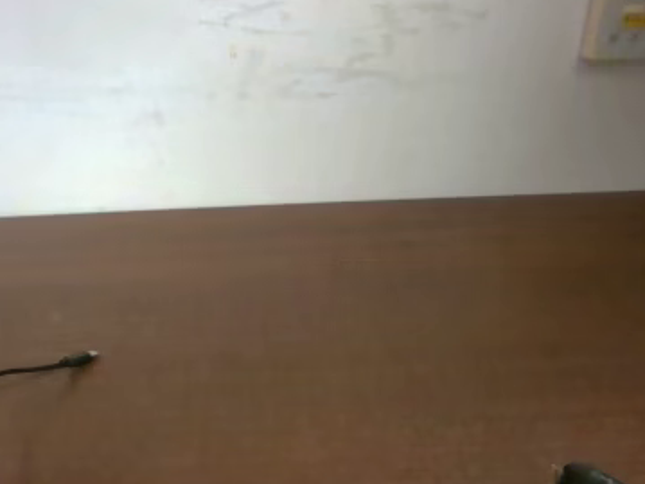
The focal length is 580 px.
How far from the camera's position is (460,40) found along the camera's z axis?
576mm

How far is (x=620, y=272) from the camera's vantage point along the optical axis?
504mm

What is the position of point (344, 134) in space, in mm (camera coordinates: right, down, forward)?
(21, -109, 605)

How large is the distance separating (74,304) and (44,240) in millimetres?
137

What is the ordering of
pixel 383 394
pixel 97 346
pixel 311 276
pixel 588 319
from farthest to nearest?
1. pixel 311 276
2. pixel 588 319
3. pixel 97 346
4. pixel 383 394

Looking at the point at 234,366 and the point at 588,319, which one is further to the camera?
the point at 588,319

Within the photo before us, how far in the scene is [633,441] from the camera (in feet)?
1.091

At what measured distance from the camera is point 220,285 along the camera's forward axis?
0.479m

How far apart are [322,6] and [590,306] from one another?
1.138 ft

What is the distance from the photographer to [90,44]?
53.8 centimetres

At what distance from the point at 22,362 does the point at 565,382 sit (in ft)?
1.183

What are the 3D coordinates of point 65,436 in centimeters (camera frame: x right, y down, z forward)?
(-15.0, 11.4, 32.5)

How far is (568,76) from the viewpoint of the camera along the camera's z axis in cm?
60.4

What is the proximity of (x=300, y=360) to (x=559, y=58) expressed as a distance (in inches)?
16.15

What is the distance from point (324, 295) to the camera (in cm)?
46.6

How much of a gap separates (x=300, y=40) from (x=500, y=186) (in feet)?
0.868

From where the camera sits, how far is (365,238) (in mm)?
556

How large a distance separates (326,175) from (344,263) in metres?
0.142

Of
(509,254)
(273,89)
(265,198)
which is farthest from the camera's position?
(265,198)

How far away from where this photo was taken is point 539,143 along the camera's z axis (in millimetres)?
633

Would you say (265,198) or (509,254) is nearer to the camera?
(509,254)

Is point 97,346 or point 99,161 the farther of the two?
point 99,161

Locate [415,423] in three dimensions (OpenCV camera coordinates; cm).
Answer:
(5.4, 10.7, 34.1)
